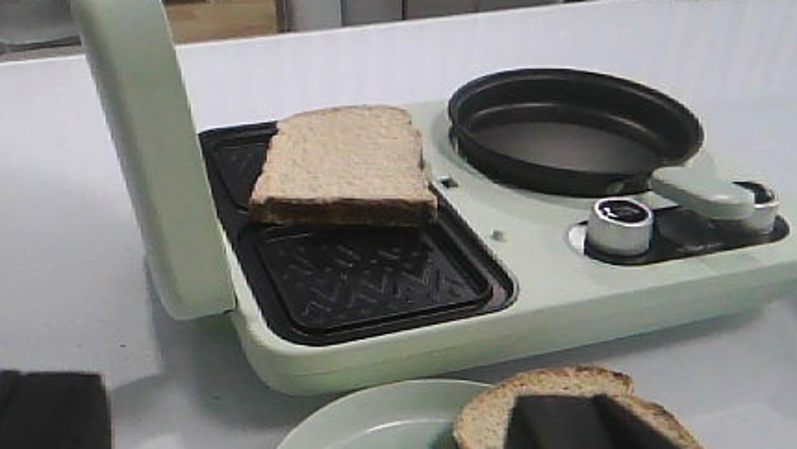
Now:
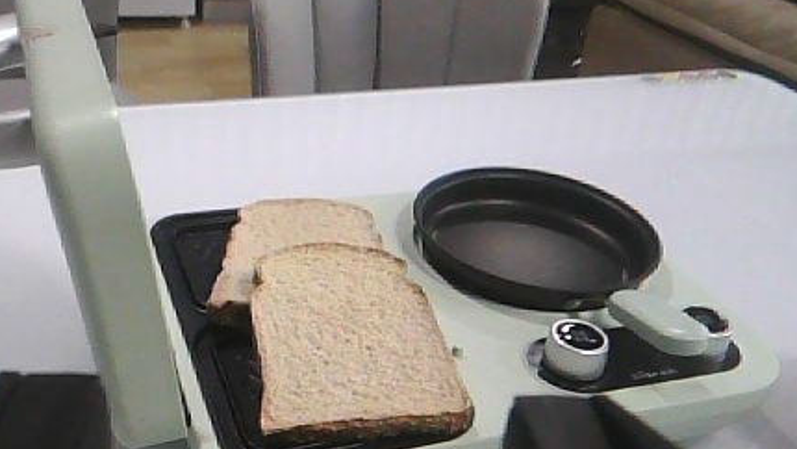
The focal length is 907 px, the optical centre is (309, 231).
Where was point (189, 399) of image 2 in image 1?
[235, 283]
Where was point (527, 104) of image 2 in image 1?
[560, 24]
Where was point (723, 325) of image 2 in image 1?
[770, 196]
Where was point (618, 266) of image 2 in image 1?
[658, 155]
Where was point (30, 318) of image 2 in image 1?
[74, 235]
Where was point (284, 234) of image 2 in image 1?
[322, 139]
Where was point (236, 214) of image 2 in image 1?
[274, 126]
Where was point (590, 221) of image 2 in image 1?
[629, 115]
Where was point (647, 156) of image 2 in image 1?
[685, 65]
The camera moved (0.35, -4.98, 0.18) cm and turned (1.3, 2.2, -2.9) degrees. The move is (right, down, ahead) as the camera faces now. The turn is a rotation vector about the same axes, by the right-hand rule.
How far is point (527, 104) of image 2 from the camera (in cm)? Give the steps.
Match in image 1: (560, 24)
Lens distortion: small
With the camera's turn undone = (560, 24) rotated by (-1.3, -2.2, 2.9) degrees = (531, 59)
Shift in y = 59 - 104 = -45 px
Pixels from centre = 59 - 231 = -172 px
Depth = (focal length * move down - pixels from centre * move ahead) / shift = (907 * (-4.98) - (-172) * 0.18) / (-45) = (-4516.86 - (-30.96)) / (-45) = -4485.9 / (-45) = 99.7 cm
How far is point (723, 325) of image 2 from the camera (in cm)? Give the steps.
Match in image 1: (770, 196)
Lens distortion: small
With the camera's turn undone = (770, 196) rotated by (-1.3, -2.2, 2.9) degrees = (727, 239)
Shift in y = 239 - 325 = -86 px
Pixels from centre = 239 - 231 = 8 px
Depth = (focal length * move down - pixels from centre * move ahead) / shift = (907 * (-4.98) - 8 * 0.18) / (-86) = (-4516.86 - 1.44) / (-86) = -4518.3 / (-86) = 52.5 cm
